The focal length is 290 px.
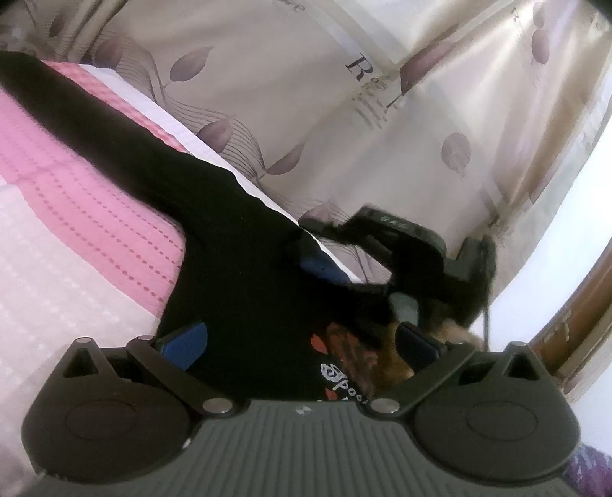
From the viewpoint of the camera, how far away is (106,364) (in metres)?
0.064

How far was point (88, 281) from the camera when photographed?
4.42 inches

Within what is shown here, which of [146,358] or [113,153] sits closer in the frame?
[146,358]

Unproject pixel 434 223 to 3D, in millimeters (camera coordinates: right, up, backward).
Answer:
(266, 57, -518)

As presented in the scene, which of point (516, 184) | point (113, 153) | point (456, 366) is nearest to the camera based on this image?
point (456, 366)

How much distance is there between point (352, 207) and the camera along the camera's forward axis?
0.499 meters

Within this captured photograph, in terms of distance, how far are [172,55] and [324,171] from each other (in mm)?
343

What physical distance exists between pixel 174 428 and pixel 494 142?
0.631 m

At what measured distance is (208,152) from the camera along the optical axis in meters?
0.393

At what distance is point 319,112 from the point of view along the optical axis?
415 mm

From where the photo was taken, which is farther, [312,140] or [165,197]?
[312,140]

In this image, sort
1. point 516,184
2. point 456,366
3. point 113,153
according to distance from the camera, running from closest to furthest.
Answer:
point 456,366, point 113,153, point 516,184

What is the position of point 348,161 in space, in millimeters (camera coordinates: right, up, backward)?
(79, 153, -455)

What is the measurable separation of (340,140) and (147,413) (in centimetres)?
45.5

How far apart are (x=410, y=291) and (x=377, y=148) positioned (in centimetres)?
31.2

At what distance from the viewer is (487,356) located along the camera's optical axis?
76 mm

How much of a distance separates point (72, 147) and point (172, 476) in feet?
0.789

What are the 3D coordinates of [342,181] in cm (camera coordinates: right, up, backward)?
(7.1, 12.1, -47.3)

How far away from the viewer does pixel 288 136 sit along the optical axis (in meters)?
0.429

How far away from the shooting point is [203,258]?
202 millimetres

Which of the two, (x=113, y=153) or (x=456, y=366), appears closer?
(x=456, y=366)

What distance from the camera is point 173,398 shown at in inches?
2.24

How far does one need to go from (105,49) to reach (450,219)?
0.740m
